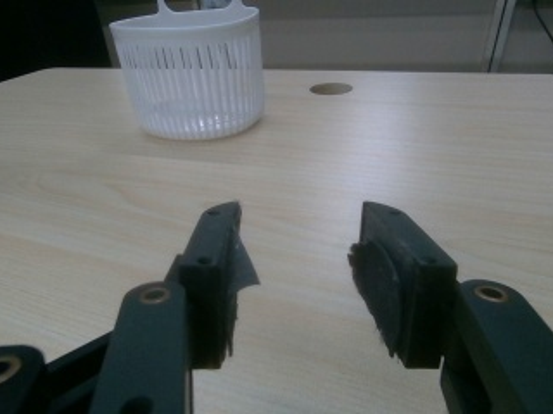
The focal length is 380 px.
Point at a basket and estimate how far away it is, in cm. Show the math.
Location: (194, 73)
Opposite edges: (123, 74), (261, 64)
Apparent size = sqrt((261 - 123)**2 + (74 - 64)**2) = 138 px
True size ~ 11.9 cm
Distance = focal length * true size / apparent size = 380 * 11.9 / 138 = 32.8 cm
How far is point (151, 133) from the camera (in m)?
0.355
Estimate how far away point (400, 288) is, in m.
0.076
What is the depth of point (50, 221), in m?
0.248
